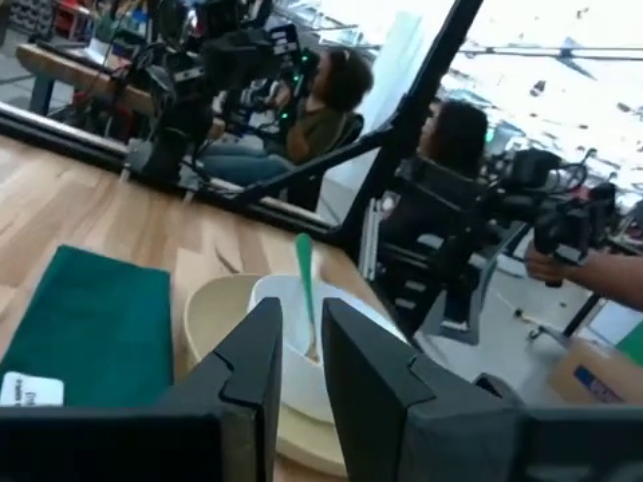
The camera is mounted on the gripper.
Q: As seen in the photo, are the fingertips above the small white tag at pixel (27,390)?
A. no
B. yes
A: B. yes
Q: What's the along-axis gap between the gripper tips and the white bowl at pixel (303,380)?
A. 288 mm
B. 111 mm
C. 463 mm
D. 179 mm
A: D. 179 mm
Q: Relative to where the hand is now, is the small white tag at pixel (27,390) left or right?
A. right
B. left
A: B. left
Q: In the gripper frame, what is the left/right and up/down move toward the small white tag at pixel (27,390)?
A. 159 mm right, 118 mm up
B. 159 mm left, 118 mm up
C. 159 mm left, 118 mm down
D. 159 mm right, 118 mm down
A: C. 159 mm left, 118 mm down
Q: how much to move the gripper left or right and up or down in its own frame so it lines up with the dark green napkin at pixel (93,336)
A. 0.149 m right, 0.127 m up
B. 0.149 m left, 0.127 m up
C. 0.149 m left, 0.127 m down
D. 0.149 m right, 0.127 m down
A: C. 0.149 m left, 0.127 m down
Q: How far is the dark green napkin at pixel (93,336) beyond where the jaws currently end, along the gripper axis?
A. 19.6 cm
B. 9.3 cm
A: A. 19.6 cm
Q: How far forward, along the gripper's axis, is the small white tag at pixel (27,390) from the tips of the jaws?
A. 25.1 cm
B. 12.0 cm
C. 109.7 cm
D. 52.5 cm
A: B. 12.0 cm
